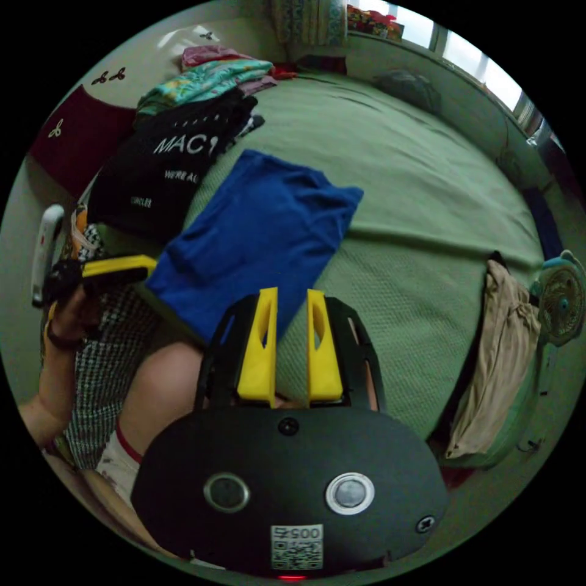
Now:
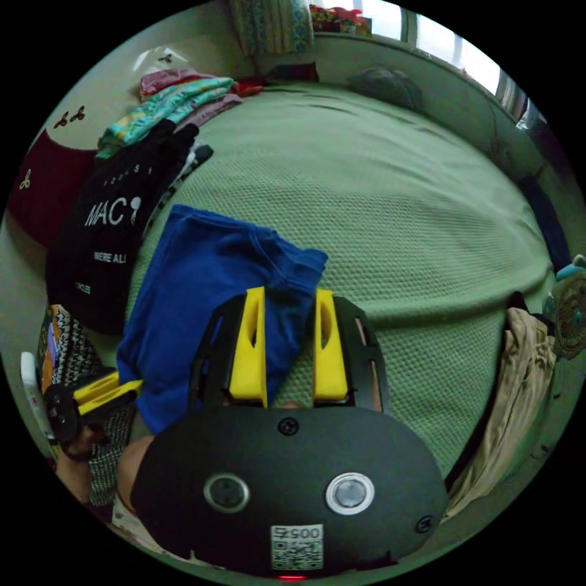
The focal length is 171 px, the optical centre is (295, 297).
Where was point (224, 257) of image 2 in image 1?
[288, 185]
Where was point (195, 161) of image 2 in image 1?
[252, 125]
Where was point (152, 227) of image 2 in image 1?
[216, 165]
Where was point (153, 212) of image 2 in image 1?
[218, 155]
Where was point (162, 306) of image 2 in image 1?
[233, 212]
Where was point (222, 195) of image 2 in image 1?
[280, 151]
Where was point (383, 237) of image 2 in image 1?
[393, 193]
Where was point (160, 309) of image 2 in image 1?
[231, 214]
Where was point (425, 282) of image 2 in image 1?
[421, 225]
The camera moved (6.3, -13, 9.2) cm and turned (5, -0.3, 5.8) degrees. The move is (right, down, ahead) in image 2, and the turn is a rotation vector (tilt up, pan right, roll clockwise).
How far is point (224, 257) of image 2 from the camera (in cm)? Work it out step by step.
Same point in image 1: (288, 185)
Lens distortion: too large to triangulate
Depth ≈ 21.3 cm
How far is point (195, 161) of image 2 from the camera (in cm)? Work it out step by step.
Same point in image 1: (252, 125)
Lens distortion: too large to triangulate
Depth ≈ 27.8 cm
